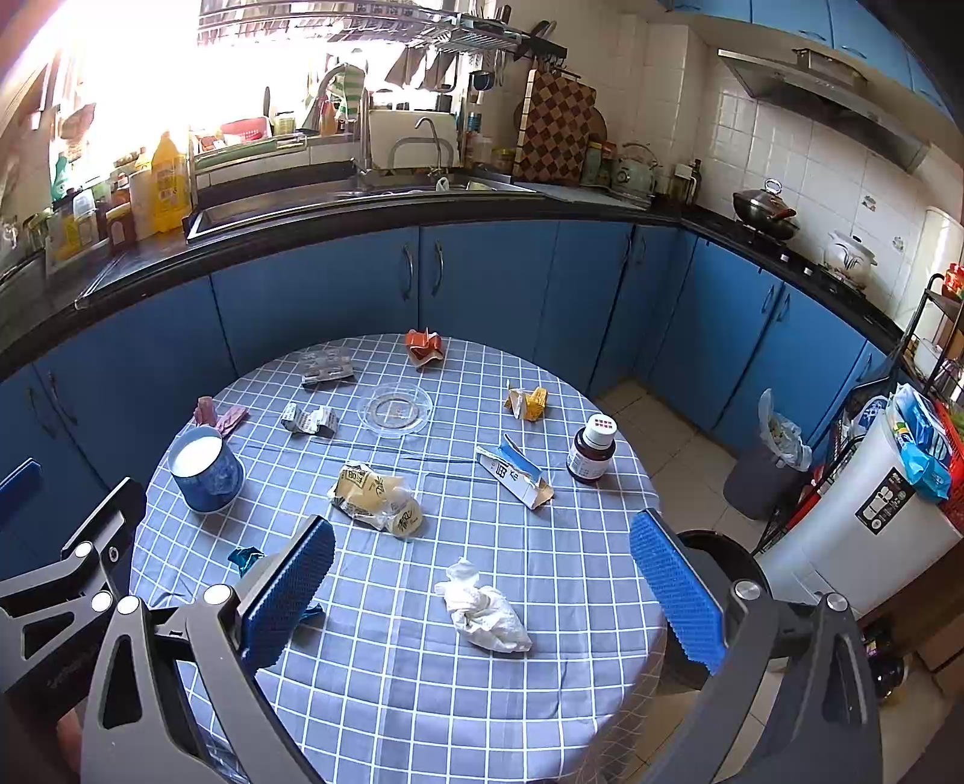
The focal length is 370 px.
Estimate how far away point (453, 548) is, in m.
0.312
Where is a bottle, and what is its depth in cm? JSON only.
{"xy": [592, 450], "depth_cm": 35.5}
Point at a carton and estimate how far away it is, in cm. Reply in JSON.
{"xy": [516, 474], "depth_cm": 35.0}
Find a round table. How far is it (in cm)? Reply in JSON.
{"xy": [386, 694], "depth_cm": 20.8}
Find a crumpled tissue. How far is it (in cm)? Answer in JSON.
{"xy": [482, 610], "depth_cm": 25.0}
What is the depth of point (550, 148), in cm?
105.0
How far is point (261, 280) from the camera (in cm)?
48.0
